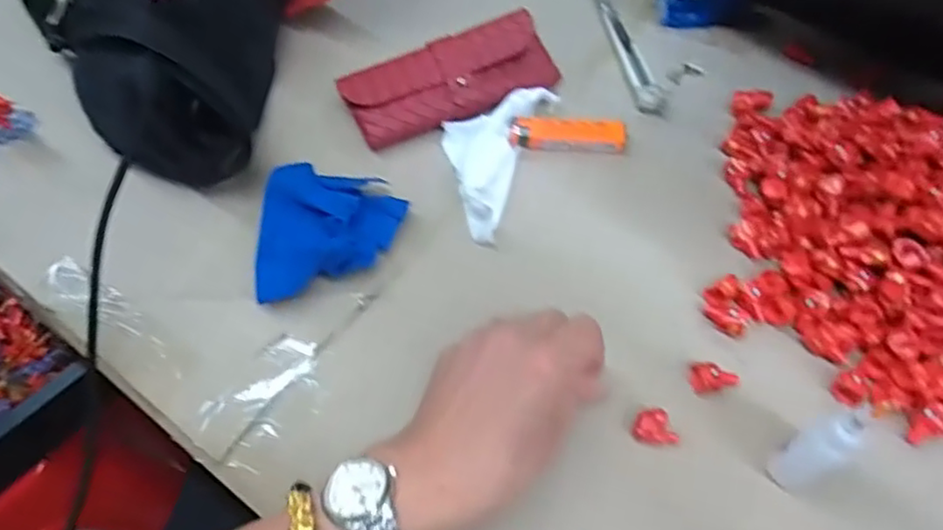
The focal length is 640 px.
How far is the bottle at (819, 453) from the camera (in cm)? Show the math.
Edge pixels: (767, 473), (873, 419)
Real span ≈ 5.8 cm
Span in the image = √((873 − 767)² + (473 − 419)²) = 119 px
Distance from the camera = focal length × real span ÷ span in the image = 640 × 5.8 ÷ 119 = 31.2 cm
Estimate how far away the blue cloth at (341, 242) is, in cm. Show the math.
Edge pixels: (261, 211), (408, 211)
Real span ≈ 9.5 cm
Span in the image = 408 − 261 = 147 px
Distance from the camera = focal length × real span ÷ span in the image = 640 × 9.5 ÷ 147 = 41.4 cm
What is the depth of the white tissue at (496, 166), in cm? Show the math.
Edge pixels: (544, 88), (474, 242)
Real span ≈ 11.8 cm
Span in the image = √((544 − 474)² + (242 − 88)²) = 169 px
Distance from the camera = focal length × real span ÷ span in the image = 640 × 11.8 ÷ 169 = 44.7 cm
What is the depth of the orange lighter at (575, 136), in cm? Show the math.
Edge pixels: (510, 131), (627, 136)
Real span ≈ 8.4 cm
Span in the image = √((627 − 510)² + (136 − 131)²) = 117 px
Distance from the camera = focal length × real span ÷ span in the image = 640 × 8.4 ÷ 117 = 45.9 cm
